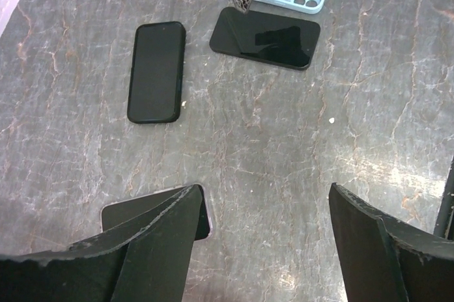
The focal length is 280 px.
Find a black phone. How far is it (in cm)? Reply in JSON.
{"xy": [256, 36], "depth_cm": 39.0}
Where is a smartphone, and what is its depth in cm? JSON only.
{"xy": [120, 211], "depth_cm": 36.7}
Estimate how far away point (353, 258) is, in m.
0.110
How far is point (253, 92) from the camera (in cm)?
38.3
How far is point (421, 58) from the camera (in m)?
0.360
